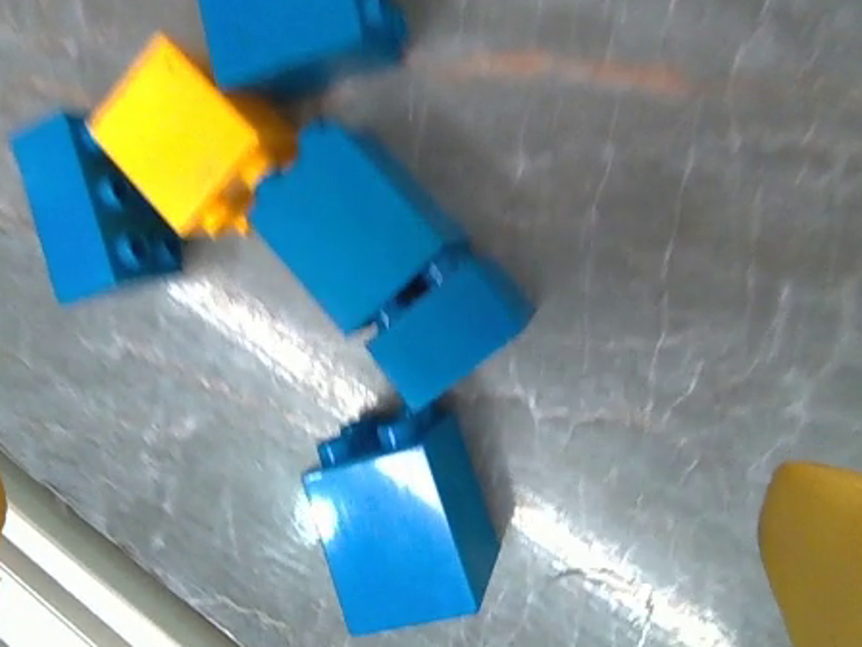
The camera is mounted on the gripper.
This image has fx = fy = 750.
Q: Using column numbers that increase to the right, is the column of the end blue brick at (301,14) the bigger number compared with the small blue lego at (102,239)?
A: Yes
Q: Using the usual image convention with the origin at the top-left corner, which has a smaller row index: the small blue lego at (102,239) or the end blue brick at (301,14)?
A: The end blue brick
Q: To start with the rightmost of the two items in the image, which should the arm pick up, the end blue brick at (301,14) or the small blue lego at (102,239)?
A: The end blue brick
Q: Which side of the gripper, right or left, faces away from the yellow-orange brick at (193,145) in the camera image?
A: Right
